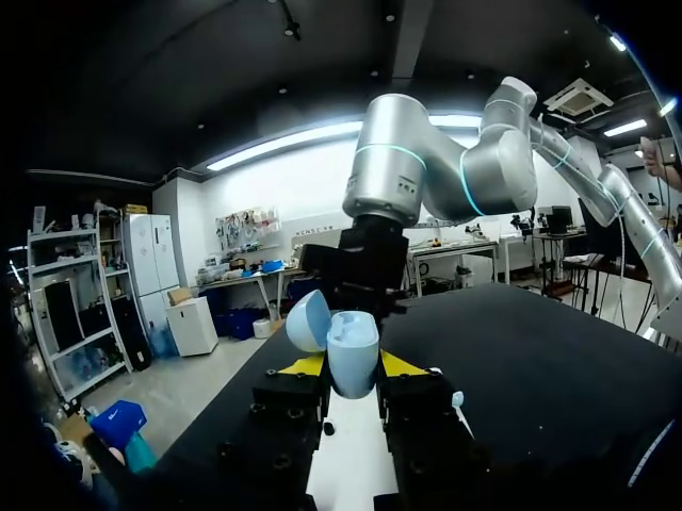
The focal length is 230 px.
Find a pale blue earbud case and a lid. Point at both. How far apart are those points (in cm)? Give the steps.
Pale blue earbud case: pixel (352, 363), depth: about 9.6 cm
Lid: pixel (307, 320), depth: about 10.2 cm
Difference in the image plane: about 2.8 cm
Depth difference = 10.2 - 9.6 = 0.6 cm
Total distance = sqrt(difference in the image plane^2 + depth difference^2) = sqrt(2.8^2 + 0.6^2) = 2.9 cm
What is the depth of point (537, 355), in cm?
23.3
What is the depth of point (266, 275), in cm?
256.8
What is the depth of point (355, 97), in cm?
239.4
